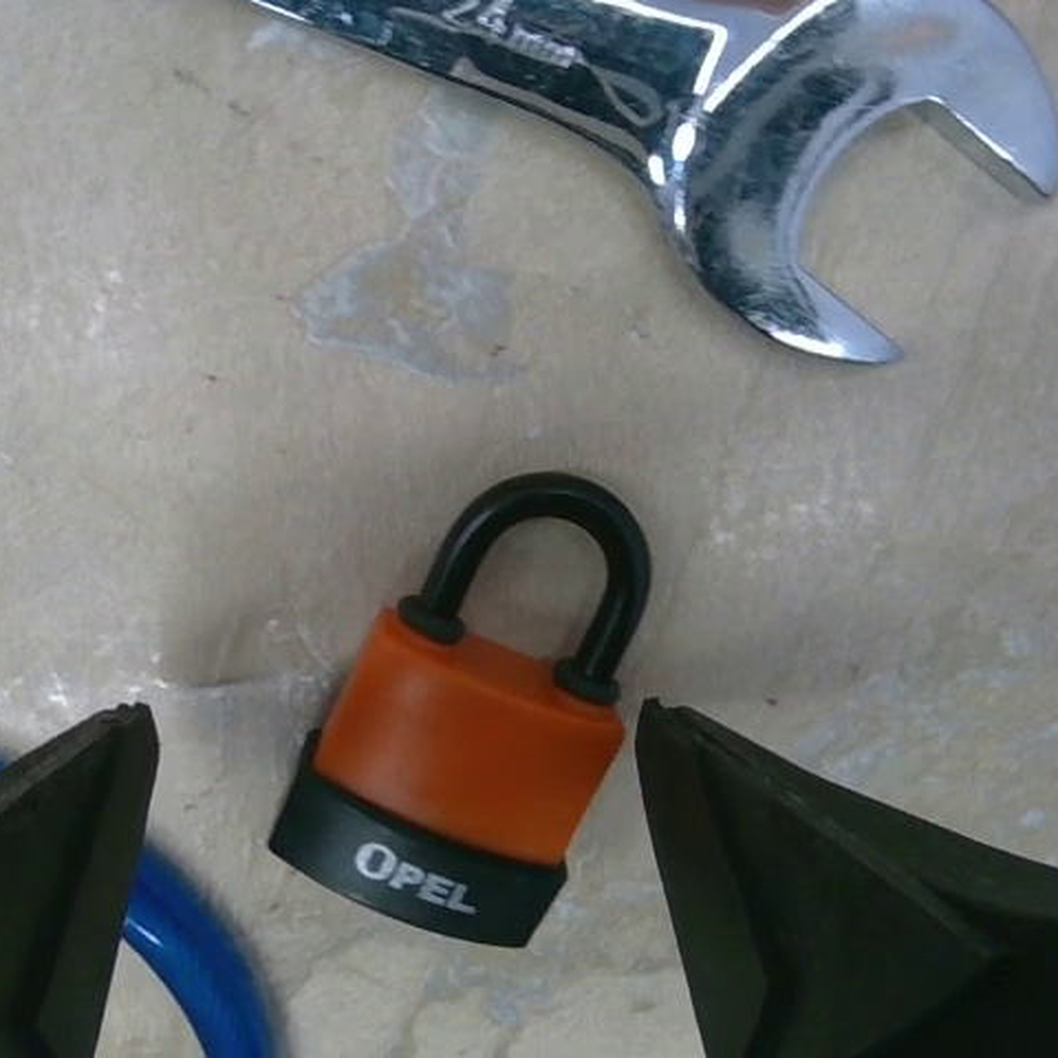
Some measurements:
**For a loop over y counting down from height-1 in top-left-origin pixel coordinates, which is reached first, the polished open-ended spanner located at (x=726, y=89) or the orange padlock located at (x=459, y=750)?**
The orange padlock

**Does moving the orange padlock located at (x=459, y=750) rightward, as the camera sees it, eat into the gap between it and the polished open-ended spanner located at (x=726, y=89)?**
Yes

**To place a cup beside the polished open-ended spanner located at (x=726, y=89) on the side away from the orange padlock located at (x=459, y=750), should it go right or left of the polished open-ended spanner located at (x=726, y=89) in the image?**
Right

